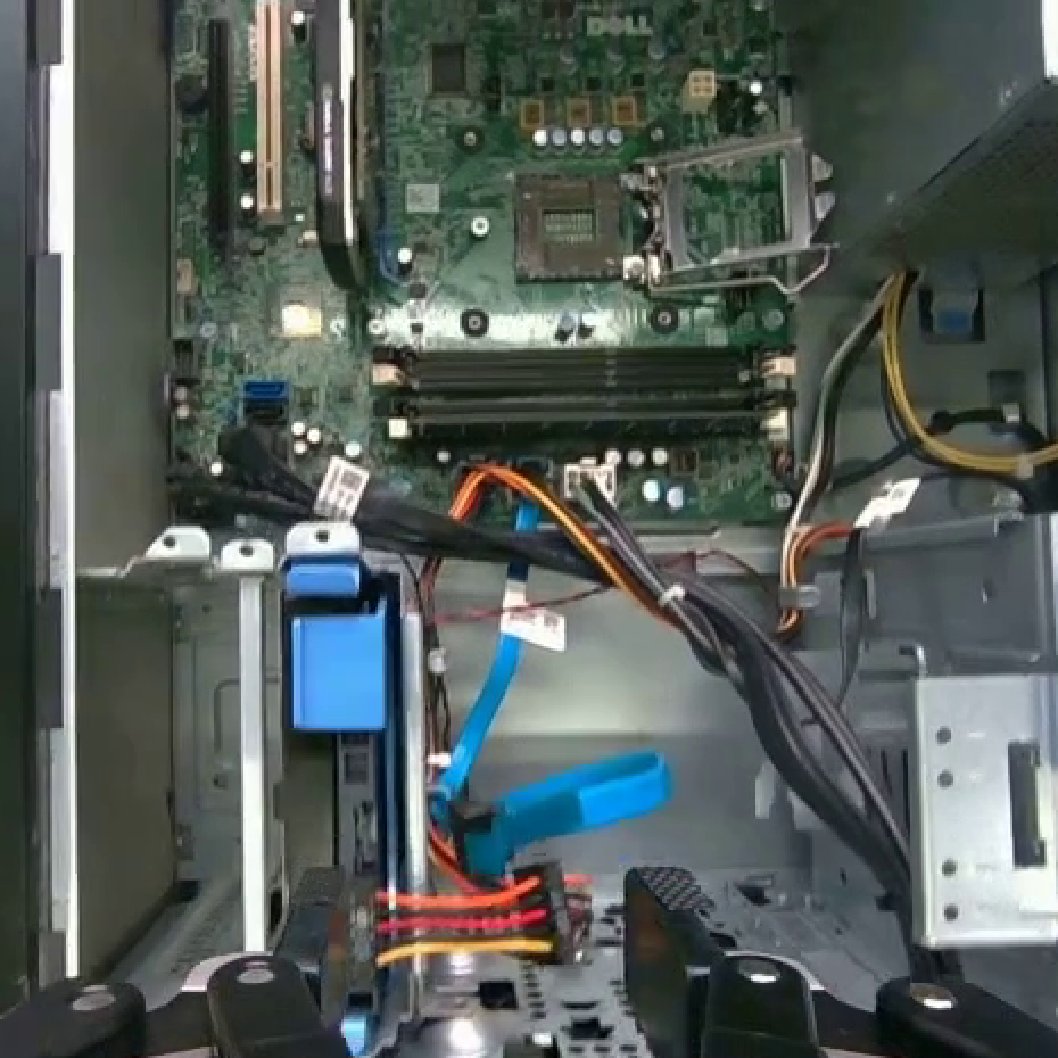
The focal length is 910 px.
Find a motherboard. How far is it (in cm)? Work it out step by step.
Pixel: (485, 228)
Edges: (174, 259), (796, 263)
Span in pixels = √((796 − 174)² + (263 − 259)²) = 622 px
Real span ≈ 23.9 cm
Distance = focal length × real span / span in pixels = 910 × 23.9 / 622 = 35.0 cm
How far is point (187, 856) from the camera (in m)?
0.360
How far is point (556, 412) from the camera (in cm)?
34.2
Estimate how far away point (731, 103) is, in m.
0.355
